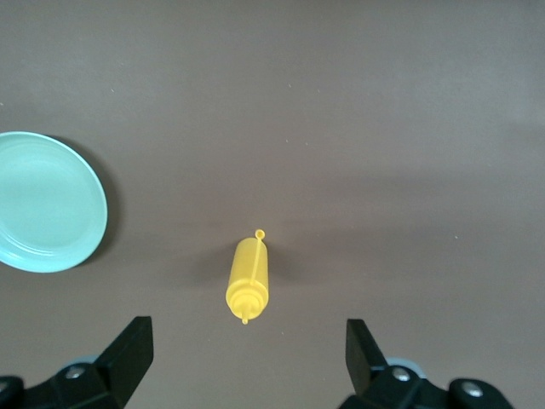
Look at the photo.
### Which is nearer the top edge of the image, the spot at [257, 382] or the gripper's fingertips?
The gripper's fingertips are closer to the top edge than the spot at [257, 382].

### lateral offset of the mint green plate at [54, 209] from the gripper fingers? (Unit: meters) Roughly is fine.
My estimate is 0.30 meters left.

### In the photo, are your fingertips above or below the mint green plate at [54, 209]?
The fingertips appear below the mint green plate at [54, 209] in the photo.

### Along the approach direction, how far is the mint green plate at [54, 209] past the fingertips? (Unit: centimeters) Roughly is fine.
About 31 centimeters along the axis.

